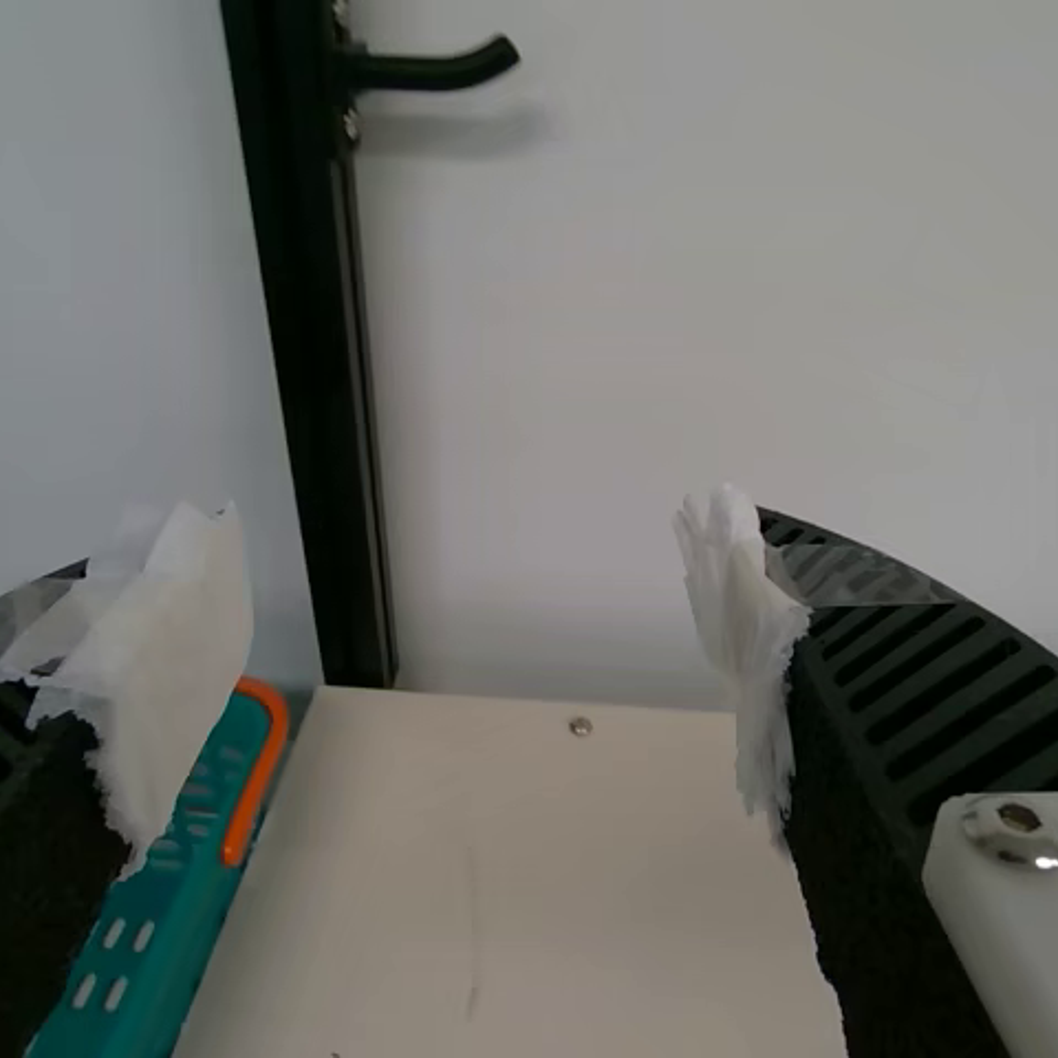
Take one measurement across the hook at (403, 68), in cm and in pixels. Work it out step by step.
Real size ≈ 8.1 cm
Endpoints: (337, 74), (519, 59)
Size in the image = sqrt((519 - 337)^2 + (74 - 59)^2) = 183 px
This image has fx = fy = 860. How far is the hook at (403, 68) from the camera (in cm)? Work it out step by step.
Depth = focal length * real size / size in the image = 860 * 8.1 / 183 = 38.1 cm
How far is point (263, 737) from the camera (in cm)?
44.9
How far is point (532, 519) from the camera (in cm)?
53.9
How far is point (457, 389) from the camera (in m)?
0.50
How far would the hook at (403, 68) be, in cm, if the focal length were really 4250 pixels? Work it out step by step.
Depth = focal length * real size / size in the image = 4250 * 8.1 / 183 = 188.1 cm
